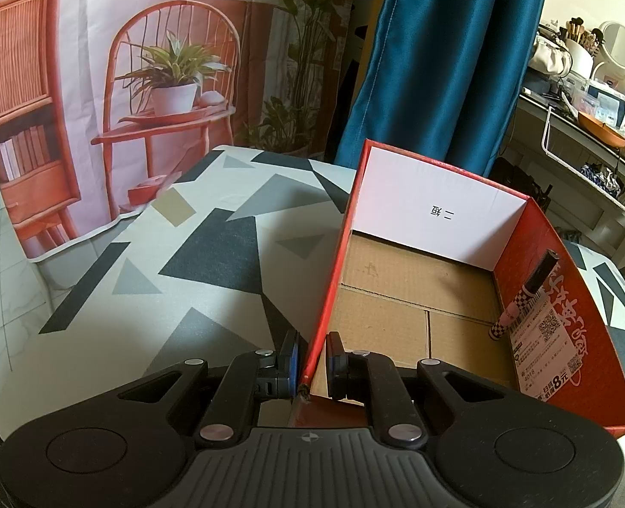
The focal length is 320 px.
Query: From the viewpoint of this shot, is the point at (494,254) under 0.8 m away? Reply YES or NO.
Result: YES.
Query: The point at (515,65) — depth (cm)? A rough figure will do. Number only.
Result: 44
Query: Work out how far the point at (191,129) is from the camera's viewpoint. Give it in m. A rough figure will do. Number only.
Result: 0.88
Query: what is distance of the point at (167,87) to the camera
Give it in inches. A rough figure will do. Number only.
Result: 29
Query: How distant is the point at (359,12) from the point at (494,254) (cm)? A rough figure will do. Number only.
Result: 116
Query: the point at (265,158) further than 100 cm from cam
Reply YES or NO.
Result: NO.
